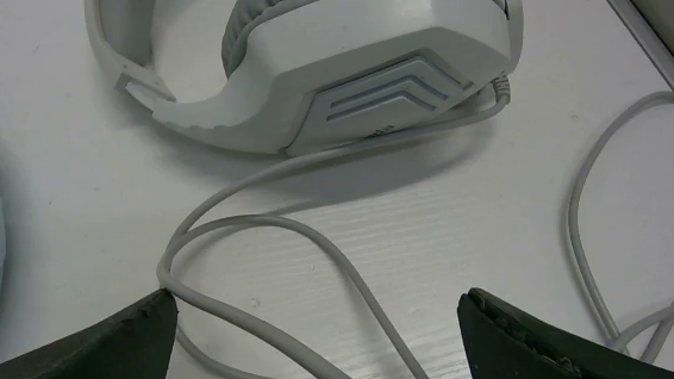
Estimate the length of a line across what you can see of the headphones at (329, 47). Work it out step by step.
Real span ≈ 20.3 cm
Edges: (92, 47), (520, 47)
Span in the image = 520 − 92 = 428 px
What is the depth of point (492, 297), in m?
0.131
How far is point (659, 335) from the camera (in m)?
0.200
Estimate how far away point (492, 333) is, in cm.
12.1
